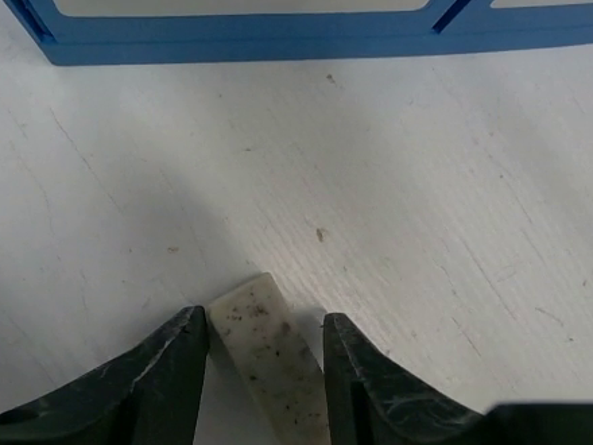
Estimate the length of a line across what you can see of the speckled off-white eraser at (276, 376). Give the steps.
Real size ≈ 2.0 cm
Opposite edges: (250, 391), (313, 356)
Size in pixels = sqrt((313 - 250)^2 + (391 - 356)^2) = 72 px
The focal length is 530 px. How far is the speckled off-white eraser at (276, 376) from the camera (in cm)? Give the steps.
Distance from the camera = focal length * real size / size in pixels = 530 * 2.0 / 72 = 14.7 cm
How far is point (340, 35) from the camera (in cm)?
14.3
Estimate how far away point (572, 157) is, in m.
0.168
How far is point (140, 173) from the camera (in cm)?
15.0
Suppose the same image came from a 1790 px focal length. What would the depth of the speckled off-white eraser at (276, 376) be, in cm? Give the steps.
Distance from the camera = focal length * real size / size in pixels = 1790 * 2.0 / 72 = 49.7 cm
